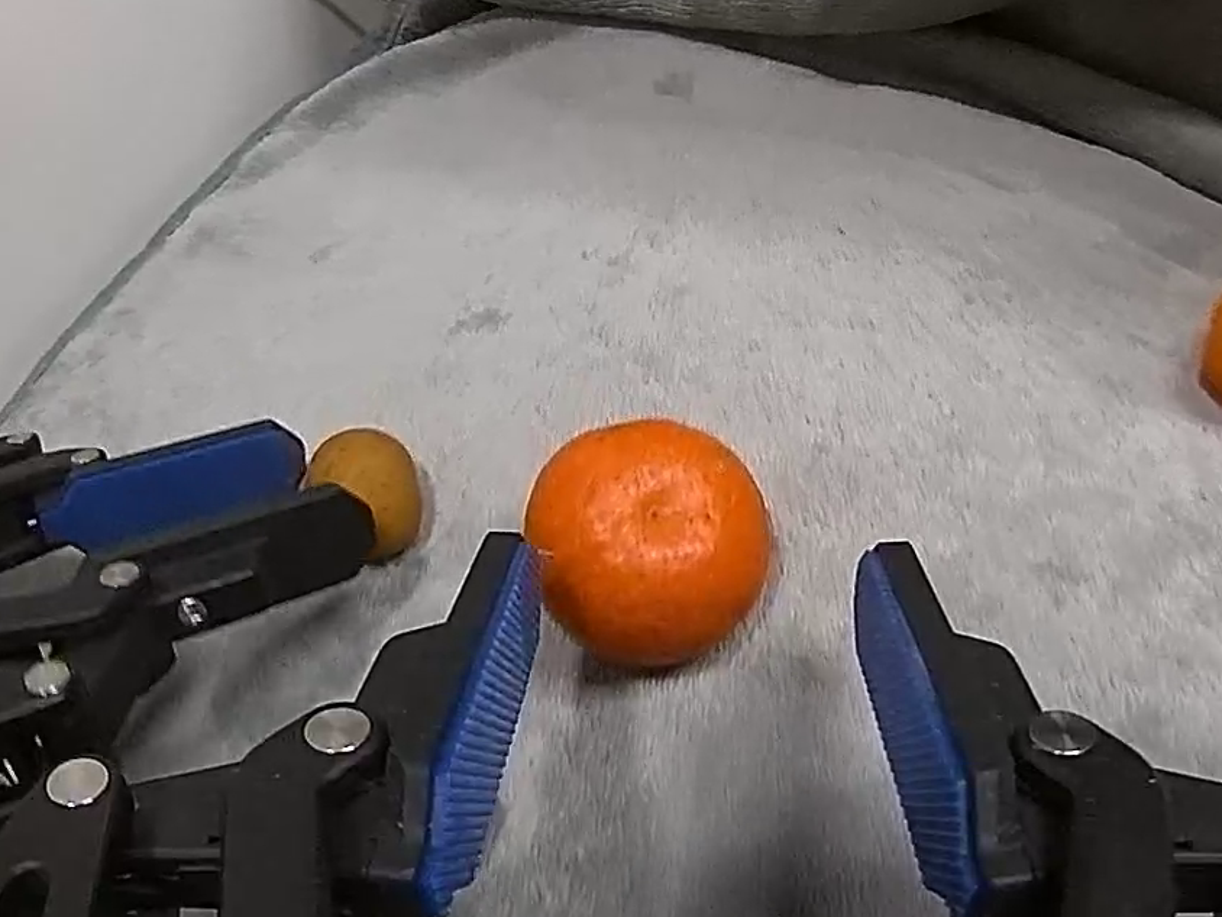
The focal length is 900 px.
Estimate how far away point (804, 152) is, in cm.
21.7
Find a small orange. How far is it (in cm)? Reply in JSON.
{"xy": [646, 522], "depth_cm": 13.4}
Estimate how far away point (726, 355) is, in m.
0.184
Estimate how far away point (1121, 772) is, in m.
0.069
